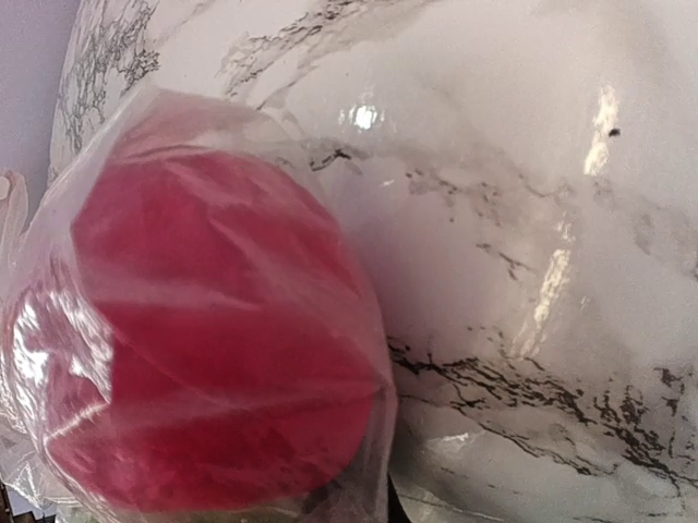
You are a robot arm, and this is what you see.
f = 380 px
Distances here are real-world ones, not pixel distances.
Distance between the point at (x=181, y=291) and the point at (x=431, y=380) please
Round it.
The real-world distance between the point at (x=181, y=291) and the point at (x=431, y=380) is approximately 6 cm.
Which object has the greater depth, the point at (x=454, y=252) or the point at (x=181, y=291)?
Of the point at (x=454, y=252) and the point at (x=181, y=291), the more distant from the viewpoint is the point at (x=454, y=252).
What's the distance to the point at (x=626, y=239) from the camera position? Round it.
In this image, the depth of the point at (x=626, y=239) is roughly 5 cm.
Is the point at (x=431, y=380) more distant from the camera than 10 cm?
No.
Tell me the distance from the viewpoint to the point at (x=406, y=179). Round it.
The distance between the lens and the point at (x=406, y=179) is 8 cm.
